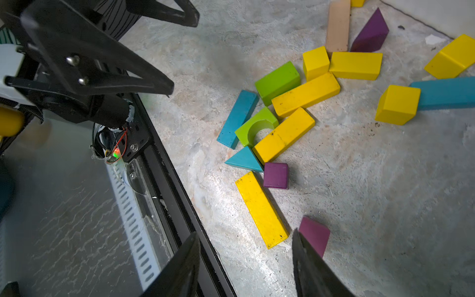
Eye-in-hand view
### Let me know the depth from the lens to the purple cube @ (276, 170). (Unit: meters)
0.215 m from the camera.

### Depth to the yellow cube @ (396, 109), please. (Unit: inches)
The yellow cube @ (396, 109) sits about 7.6 in away.

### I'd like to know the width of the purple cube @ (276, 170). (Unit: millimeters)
Best guess: 30 mm.

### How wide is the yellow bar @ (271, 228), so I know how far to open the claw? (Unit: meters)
Best guess: 0.030 m.

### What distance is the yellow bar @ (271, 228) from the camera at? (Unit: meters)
Estimated at 0.213 m.

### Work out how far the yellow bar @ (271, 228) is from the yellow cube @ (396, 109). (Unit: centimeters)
Around 19.8 cm, point to point.

